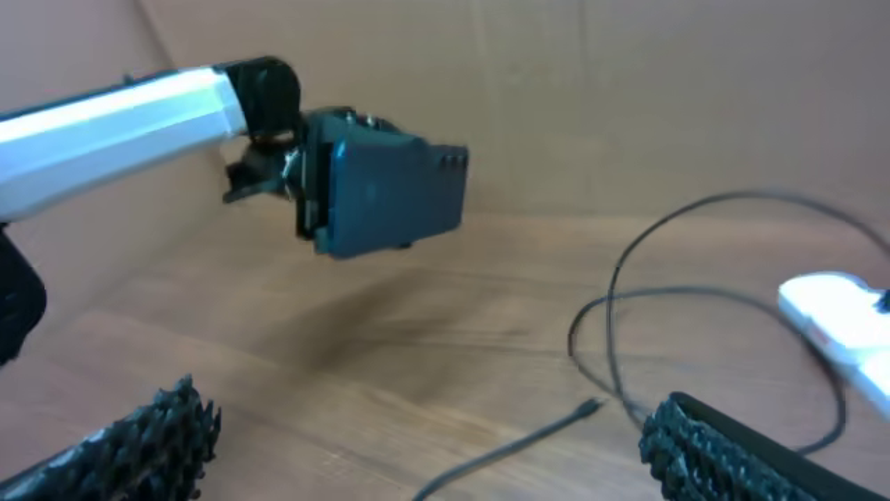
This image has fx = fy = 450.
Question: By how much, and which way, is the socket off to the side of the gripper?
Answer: Right by 33.3 cm.

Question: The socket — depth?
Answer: 37.9 cm.

